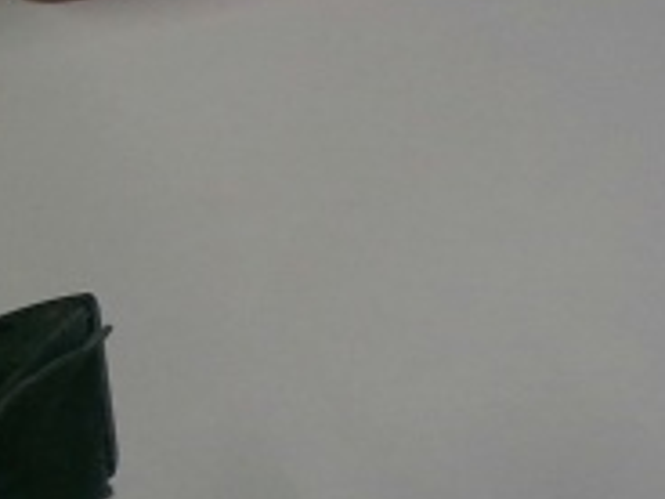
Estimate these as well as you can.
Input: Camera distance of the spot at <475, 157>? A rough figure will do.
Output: 28 centimeters
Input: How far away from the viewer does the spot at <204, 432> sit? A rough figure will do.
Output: 19 centimeters
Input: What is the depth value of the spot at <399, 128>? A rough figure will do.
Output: 30 centimeters
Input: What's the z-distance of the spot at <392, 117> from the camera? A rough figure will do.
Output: 31 centimeters
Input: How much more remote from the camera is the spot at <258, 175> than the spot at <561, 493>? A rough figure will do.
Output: 11 centimeters
